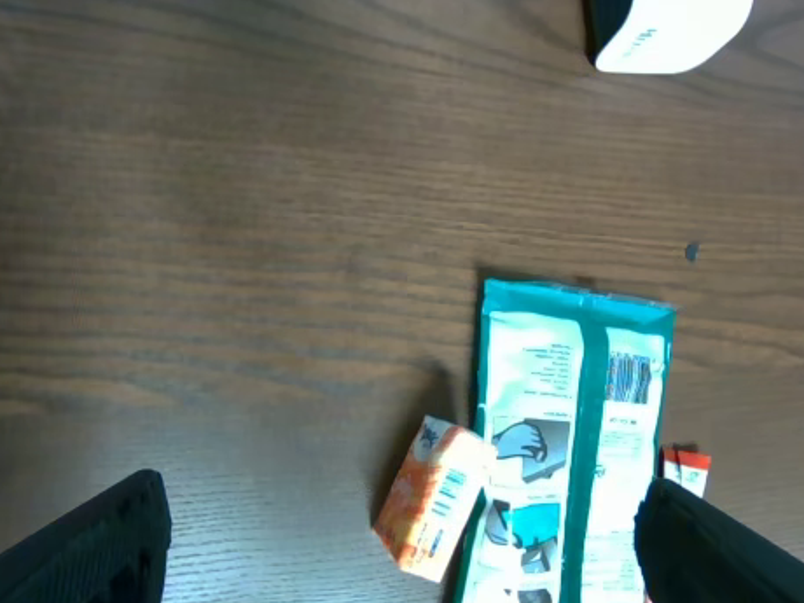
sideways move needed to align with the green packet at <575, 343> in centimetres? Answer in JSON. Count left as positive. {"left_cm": -9.9}
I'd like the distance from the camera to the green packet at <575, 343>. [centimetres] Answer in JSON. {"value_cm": 34.2}
